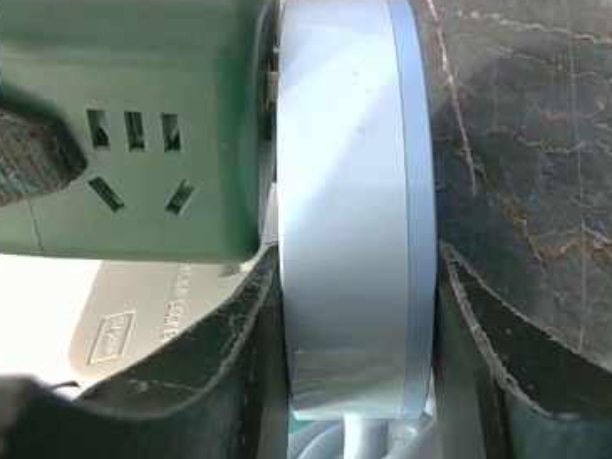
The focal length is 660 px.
[request] How distant is the pale blue-grey round disc near (354, 200) from the gripper fingertips, in centimetres?
[reply] 3.8
